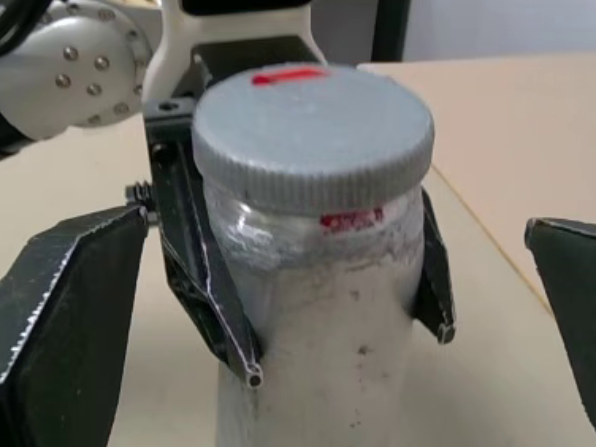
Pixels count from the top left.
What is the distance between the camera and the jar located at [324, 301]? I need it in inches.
The jar located at [324, 301] sits about 4.8 in away.
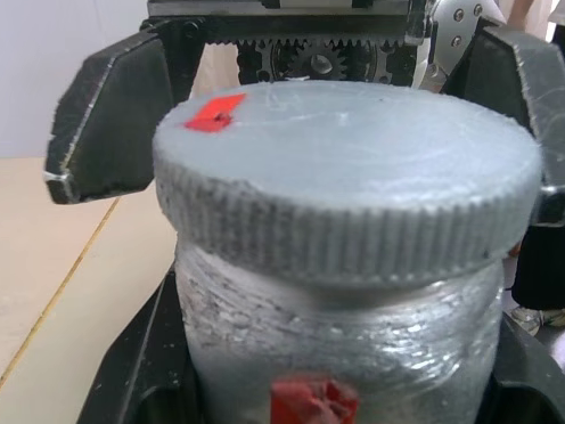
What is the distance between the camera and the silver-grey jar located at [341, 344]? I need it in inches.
The silver-grey jar located at [341, 344] sits about 2.1 in away.
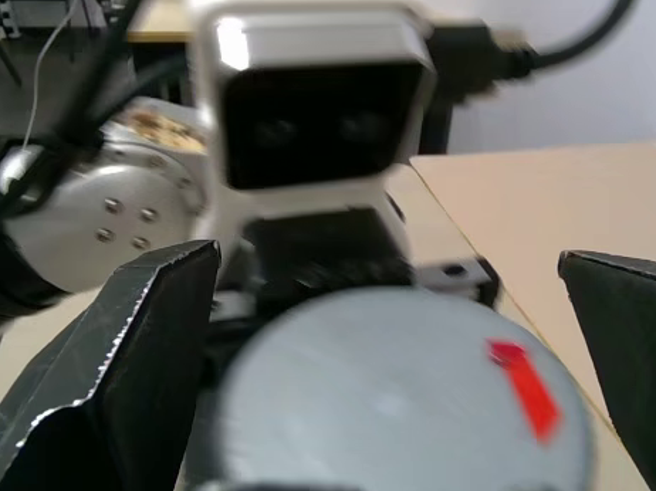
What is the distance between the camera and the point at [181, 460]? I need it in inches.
The point at [181, 460] sits about 3.2 in away.
